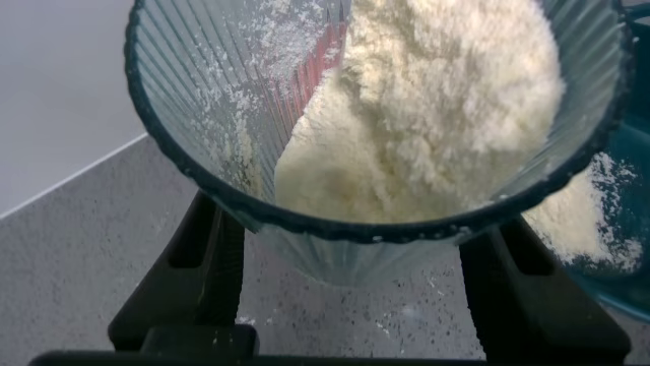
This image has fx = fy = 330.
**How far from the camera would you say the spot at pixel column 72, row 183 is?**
Somewhere near 422 millimetres.

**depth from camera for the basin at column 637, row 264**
About 236 millimetres.

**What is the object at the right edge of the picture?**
It is a teal container with some pale powder in it.

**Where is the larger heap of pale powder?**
It is inside the ribbed, see-through cup.

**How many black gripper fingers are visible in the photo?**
Two

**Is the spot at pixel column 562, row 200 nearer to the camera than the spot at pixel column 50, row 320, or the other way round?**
The spot at pixel column 562, row 200 is closest.

